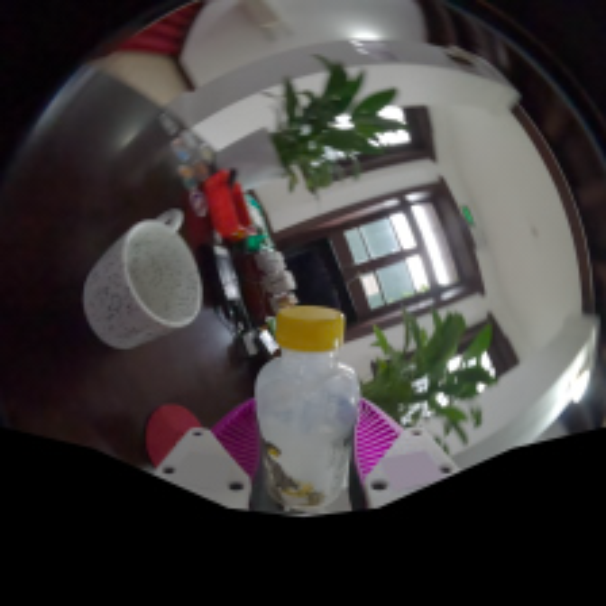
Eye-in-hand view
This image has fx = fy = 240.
Q1. I want to know how far the surface at column 415, row 150 is from the camera. Report lengths in feet. Digits only.
A1. 9

Q2. I want to know how far the surface at column 388, row 169 is from the camera. Report lengths in feet. Digits only.
A2. 10

Q3. I want to know how far the surface at column 323, row 206 is from the camera. Report lengths in feet. Digits only.
A3. 11

Q4. I want to know how far the surface at column 466, row 152 is from the camera. Report lengths in feet. Digits only.
A4. 7

Q5. Figure out whether the surface at column 139, row 371 or the surface at column 133, row 285 is nearer the camera.
A5. surface at column 139, row 371

